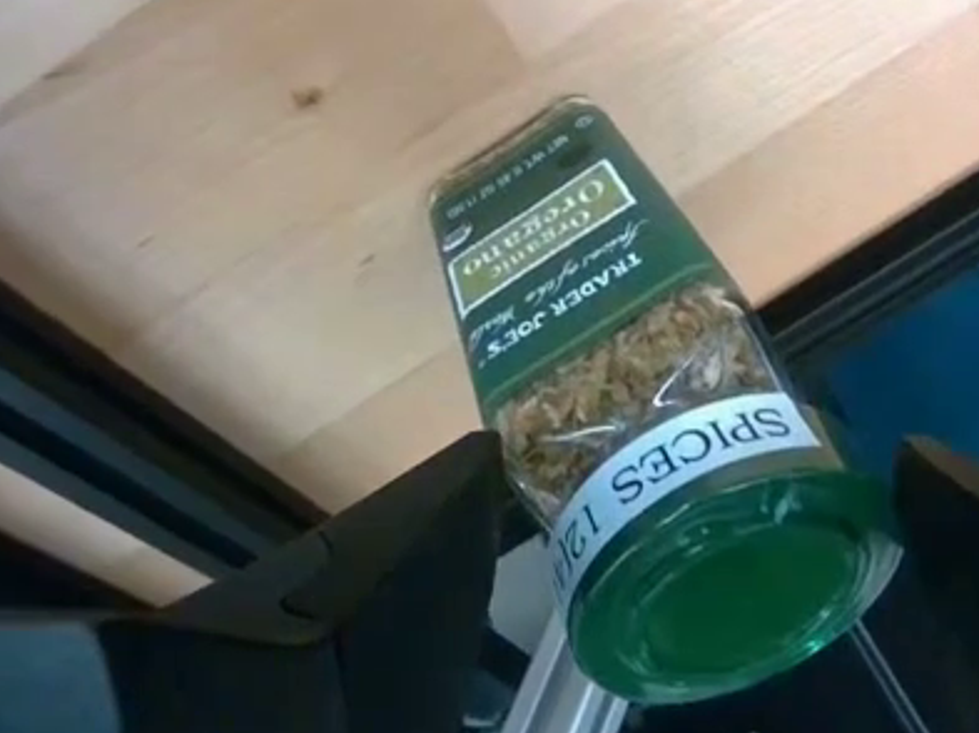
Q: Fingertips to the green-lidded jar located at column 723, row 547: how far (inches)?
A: 0.7 inches
